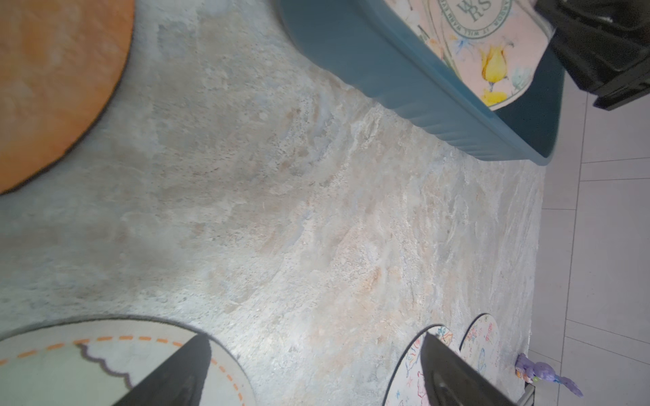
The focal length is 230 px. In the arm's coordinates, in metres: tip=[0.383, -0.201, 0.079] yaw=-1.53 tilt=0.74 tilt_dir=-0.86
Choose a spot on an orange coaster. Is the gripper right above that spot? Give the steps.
Orange coaster: at (53, 88)
Spot straight below the gripper: (261, 289)
Error right in the picture ≈ -0.086 m
Error up in the picture ≈ 0.097 m
Picture right, in the arm's axes = (cos(yaw), sin(yaw)) = (cos(-1.53), sin(-1.53)) = (0.041, -0.999)
Picture up, in the arm's axes = (-sin(yaw), cos(yaw)) = (0.999, 0.041)
Move = error right × picture right + error up × picture up = -0.086 × (0.041, -0.999) + 0.097 × (0.999, 0.041) = (0.093, 0.090) m
Target = tip + move = (0.383, -0.201) + (0.093, 0.090) = (0.476, -0.111) m
Distance to move = √(0.093² + 0.090²) = 0.129 m
Lined up (within 0.02 m)? 0.129 ≥ 0.02, so no
